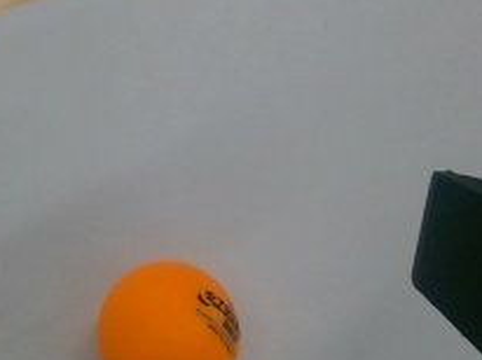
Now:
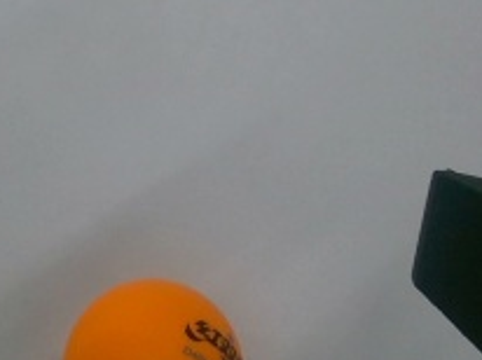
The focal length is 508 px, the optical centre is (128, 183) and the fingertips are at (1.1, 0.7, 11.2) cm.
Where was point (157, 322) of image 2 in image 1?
[173, 293]
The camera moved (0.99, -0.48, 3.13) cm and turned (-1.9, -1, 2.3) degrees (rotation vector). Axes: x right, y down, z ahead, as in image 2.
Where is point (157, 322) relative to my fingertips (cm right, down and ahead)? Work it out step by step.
In image 1: (173, 293)
Lens distortion: small
Without the rotation = (173, 293) rotated by (1.9, 1, -2.3) degrees = (186, 274)
Parallax in y = 274 - 322 = -48 px
Pixels from centre = 274 - 183 = 91 px
Depth = (focal length · move down - pixels from centre · move ahead) / parallax = (508 · (-0.48) - 91 · 3.13) / (-48) = (-243.84 - 284.83) / (-48) = -528.67 / (-48) = 11.0 cm
Right of the camera = (x - centre x) · depth / focal length = (157 - 128) · 11.0 / 508 = 0.6 cm
Down from the camera = (y - centre y) · depth / focal length = (322 - 183) · 11.0 / 508 = 3.0 cm
Offset = (right, down, depth) - fingertips = (0.6, 3.0, 11.0) - (1.1, 0.7, 11.2) = (-0.5, 2.3, -0.2) cm
Would the fingertips close on that exact spot? no
